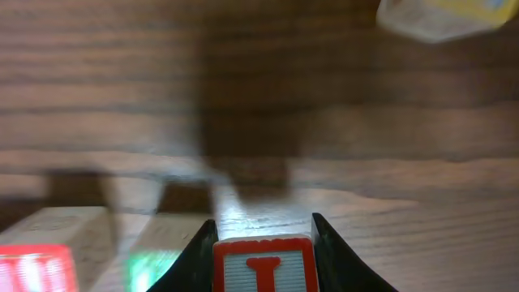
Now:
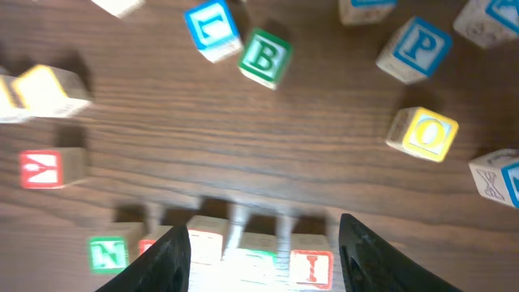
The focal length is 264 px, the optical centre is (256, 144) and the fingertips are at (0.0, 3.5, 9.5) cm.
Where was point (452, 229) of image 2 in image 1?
[492, 164]
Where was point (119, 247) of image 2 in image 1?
out of view
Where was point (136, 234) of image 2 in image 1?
out of view
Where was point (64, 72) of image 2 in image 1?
out of view
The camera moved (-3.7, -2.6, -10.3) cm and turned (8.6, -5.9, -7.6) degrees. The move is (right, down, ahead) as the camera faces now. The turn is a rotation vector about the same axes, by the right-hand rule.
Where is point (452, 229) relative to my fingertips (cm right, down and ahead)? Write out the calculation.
Same point in image 1: (492, 164)
Lens distortion: small
Without the rotation = (492, 164) rotated by (-8.6, 5.9, 7.6) degrees = (547, 247)
Shift in x = 547 - 452 = 95 px
Pixels from centre = 547 - 256 = 291 px
Depth = (focal length * move right - pixels from centre * move ahead) / shift = (264 * (-3.7) - 291 * (-10.3)) / 95 = (-976.8 - (-2997.3)) / 95 = 2020.5 / 95 = 21.3 cm
Right of the camera ≈ 16.0 cm
Down from the camera ≈ 7.0 cm
From the fingertips = (right, down, depth) - fingertips = (16.0, 7.0, 21.3) - (0.0, 3.5, 9.5) = (16.0, 3.5, 11.8) cm
Between the fingers? no
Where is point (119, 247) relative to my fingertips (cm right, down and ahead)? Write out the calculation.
Same point in image 1: out of view, so can't triangulate
Depth by eye ≈ 20.3 cm
Right of the camera ≈ -10.7 cm
Down from the camera ≈ 8.0 cm
From the fingertips = (right, down, depth) - fingertips = (-10.7, 8.0, 20.3) - (0.0, 3.5, 9.5) = (-10.7, 4.5, 10.8) cm
Between the fingers? no
